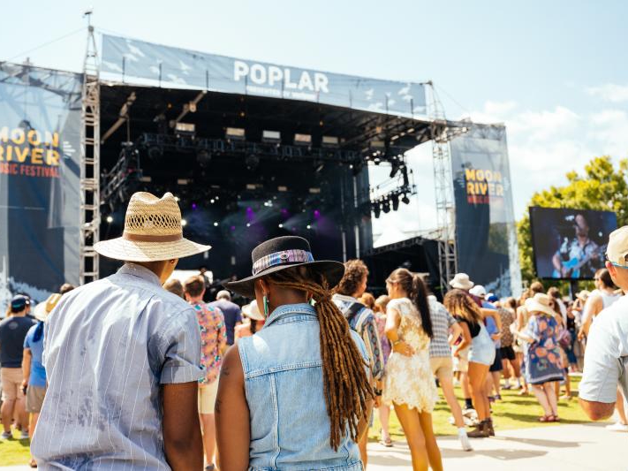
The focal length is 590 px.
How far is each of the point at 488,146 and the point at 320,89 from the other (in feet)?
22.5

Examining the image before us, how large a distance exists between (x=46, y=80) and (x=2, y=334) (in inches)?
354

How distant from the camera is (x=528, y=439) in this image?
21.2 feet

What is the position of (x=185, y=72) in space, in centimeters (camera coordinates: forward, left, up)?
(1530, 331, 423)

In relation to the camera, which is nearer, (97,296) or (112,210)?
(97,296)

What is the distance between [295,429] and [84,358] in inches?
26.0

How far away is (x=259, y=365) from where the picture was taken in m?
1.73

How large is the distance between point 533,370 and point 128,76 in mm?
11525

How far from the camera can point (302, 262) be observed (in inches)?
75.2

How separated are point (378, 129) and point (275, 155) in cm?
386

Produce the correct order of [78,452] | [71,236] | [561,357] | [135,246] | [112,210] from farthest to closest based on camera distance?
1. [112,210]
2. [71,236]
3. [561,357]
4. [135,246]
5. [78,452]

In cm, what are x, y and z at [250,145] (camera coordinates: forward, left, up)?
(1908, 205, 290)

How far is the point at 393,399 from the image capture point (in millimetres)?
4603

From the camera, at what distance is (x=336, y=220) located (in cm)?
2475

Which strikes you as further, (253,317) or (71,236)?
(71,236)

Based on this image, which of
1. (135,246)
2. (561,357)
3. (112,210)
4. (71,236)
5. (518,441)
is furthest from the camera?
(112,210)

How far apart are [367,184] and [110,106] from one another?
34.8ft

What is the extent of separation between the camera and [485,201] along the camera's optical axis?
65.8 ft

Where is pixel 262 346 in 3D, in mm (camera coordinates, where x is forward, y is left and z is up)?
(1761, 152, -331)

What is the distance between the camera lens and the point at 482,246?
64.2 feet

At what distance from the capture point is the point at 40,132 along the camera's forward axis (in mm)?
13738

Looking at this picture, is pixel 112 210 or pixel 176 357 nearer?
pixel 176 357

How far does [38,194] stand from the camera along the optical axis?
1361cm
